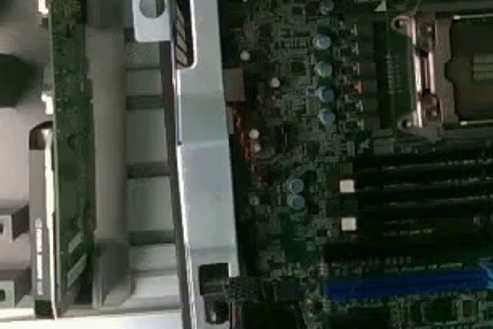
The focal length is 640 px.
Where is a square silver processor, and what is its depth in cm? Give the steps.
Position in the image: (488, 71)
Endpoints: (480, 1), (490, 133)
Apparent size = √((490 − 480)² + (133 − 1)²) = 132 px
Physical size ≈ 7.4 cm
Distance from the camera = focal length × physical size / apparent size = 640 × 7.4 / 132 = 35.9 cm
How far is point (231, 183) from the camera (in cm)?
20.4
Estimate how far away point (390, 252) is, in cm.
35.4
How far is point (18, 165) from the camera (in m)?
0.363
